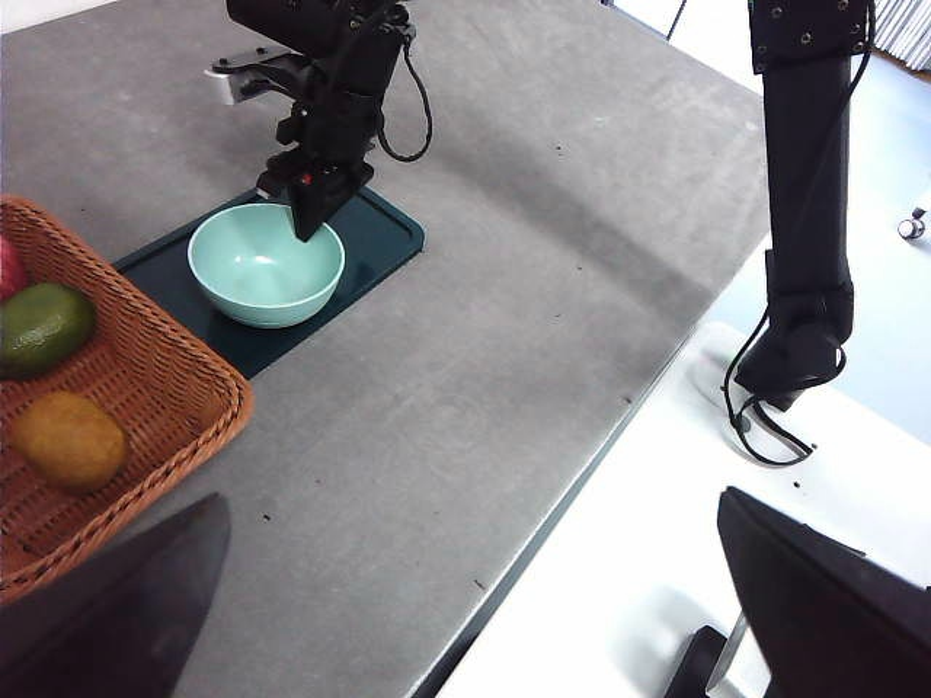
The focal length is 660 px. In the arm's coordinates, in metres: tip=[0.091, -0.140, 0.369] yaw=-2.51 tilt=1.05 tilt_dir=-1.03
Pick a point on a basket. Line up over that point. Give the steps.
Basket: at (176, 413)
Going straight down, the gripper lands: below the picture
Error right in the picture ≈ -0.179 m
Error up in the picture ≈ 0.225 m
Picture right, in the arm's axes = (cos(yaw), sin(yaw)) = (cos(-2.51), sin(-2.51)) = (-0.807, -0.590)
Picture up, in the arm's axes = (-sin(yaw), cos(yaw)) = (0.590, -0.807)
Move = error right × picture right + error up × picture up = -0.179 × (-0.807, -0.590) + 0.225 × (0.590, -0.807) = (0.277, -0.076) m
New position = tip + move = (0.091, -0.140) + (0.277, -0.076) = (0.368, -0.216) m
Distance to move = √(0.277² + (-0.076)²) = 0.287 m
Lined up to begin with (within 0.02 m)? 0.287 ≥ 0.02, so no
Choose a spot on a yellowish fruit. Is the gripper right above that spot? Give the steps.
Yellowish fruit: at (64, 441)
Going straight down, the gripper lands: below the picture
Error right in the picture ≈ -0.223 m
Error up in the picture ≈ 0.171 m
Picture right, in the arm's axes = (cos(yaw), sin(yaw)) = (cos(-2.51), sin(-2.51)) = (-0.807, -0.590)
Picture up, in the arm's axes = (-sin(yaw), cos(yaw)) = (0.590, -0.807)
Move = error right × picture right + error up × picture up = -0.223 × (-0.807, -0.590) + 0.171 × (0.590, -0.807) = (0.281, -0.006) m
New position = tip + move = (0.091, -0.140) + (0.281, -0.006) = (0.372, -0.146) m
Distance to move = √(0.281² + (-0.006)²) = 0.281 m
Lined up (within 0.02 m)? 0.281 ≥ 0.02, so no
